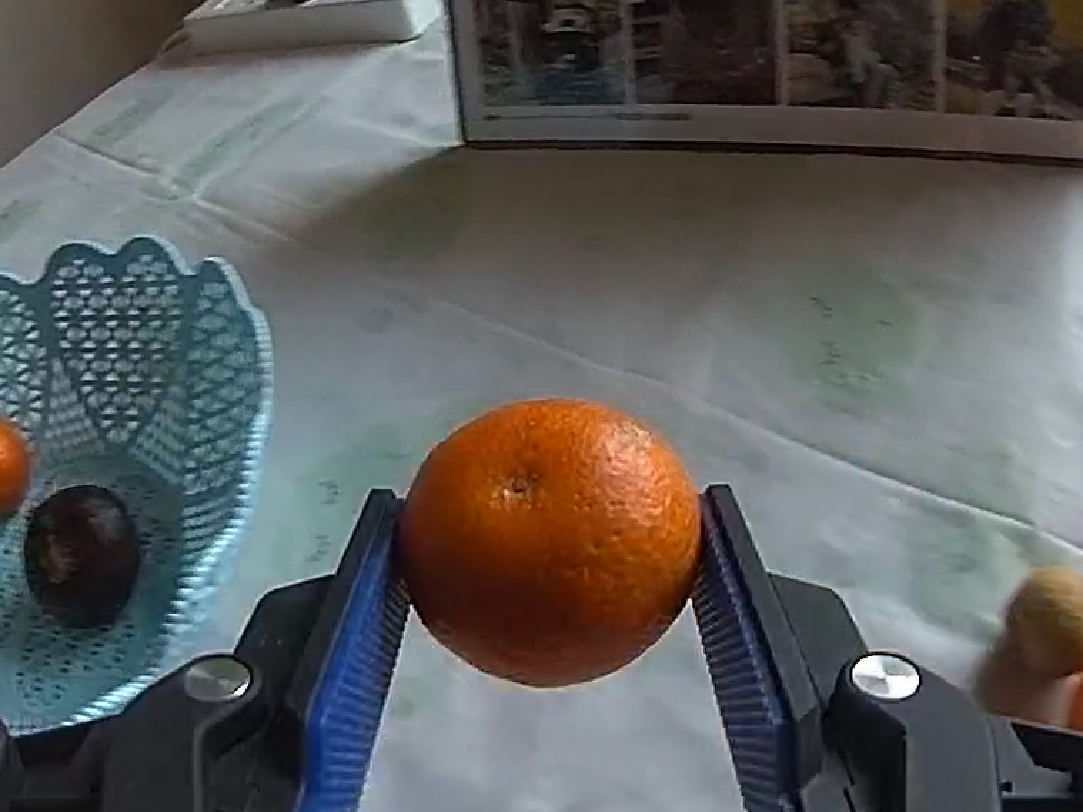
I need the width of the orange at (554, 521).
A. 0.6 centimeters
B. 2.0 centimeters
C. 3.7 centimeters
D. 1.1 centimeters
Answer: C. 3.7 centimeters
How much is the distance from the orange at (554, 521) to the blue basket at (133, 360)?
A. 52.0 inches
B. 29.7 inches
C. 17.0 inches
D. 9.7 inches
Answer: D. 9.7 inches
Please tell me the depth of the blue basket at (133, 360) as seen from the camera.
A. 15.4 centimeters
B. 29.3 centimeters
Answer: B. 29.3 centimeters
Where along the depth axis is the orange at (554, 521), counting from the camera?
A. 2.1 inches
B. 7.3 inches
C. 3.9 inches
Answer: C. 3.9 inches
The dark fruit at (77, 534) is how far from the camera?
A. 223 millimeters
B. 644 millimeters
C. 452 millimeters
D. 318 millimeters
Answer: A. 223 millimeters
